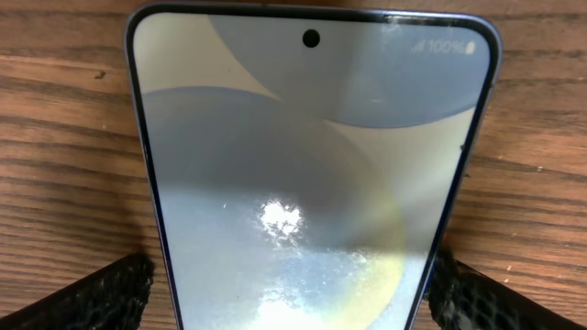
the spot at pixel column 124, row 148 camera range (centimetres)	7.8
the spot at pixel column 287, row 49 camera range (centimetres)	6.4
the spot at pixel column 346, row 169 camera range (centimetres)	7.6
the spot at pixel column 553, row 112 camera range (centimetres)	7.2
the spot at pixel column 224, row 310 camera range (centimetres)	10.0
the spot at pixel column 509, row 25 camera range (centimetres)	6.4
